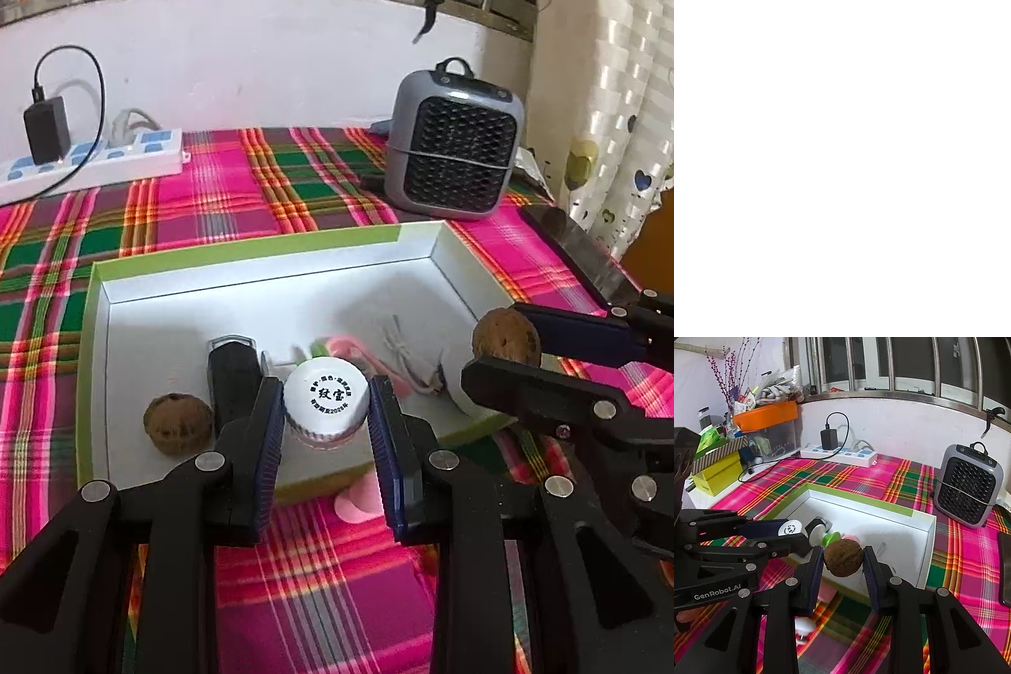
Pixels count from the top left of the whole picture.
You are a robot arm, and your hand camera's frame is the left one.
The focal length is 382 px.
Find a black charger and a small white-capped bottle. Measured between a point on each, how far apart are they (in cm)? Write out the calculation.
Black charger: pixel (45, 131), depth ≈ 29.1 cm
Small white-capped bottle: pixel (325, 395), depth ≈ 11.2 cm
Gap across the image ≈ 34.7 cm
Depth gap = 29.1 − 11.2 = 17.9 cm
Distance = √(gap across the image² + depth gap²) = √(34.7² + 17.9²) = 39.0 cm
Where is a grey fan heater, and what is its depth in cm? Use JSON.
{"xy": [454, 148], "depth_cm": 29.6}
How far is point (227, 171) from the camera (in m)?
0.37
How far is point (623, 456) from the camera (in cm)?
6.6
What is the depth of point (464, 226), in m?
0.35
